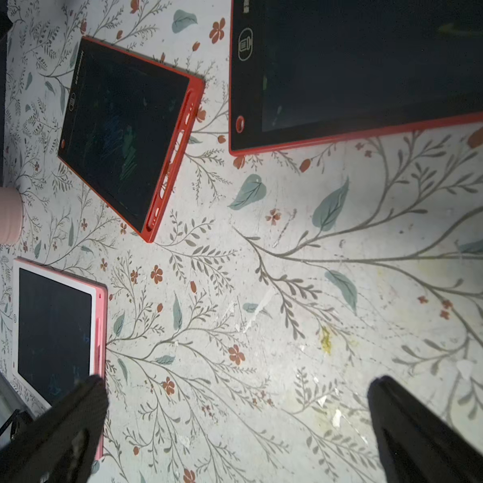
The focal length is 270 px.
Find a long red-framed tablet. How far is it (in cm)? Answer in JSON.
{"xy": [134, 101], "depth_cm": 26.8}
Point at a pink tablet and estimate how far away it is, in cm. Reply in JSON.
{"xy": [59, 314], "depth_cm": 35.7}
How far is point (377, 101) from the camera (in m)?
0.147
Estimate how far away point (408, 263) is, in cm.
14.2
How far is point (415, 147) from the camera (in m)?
0.140
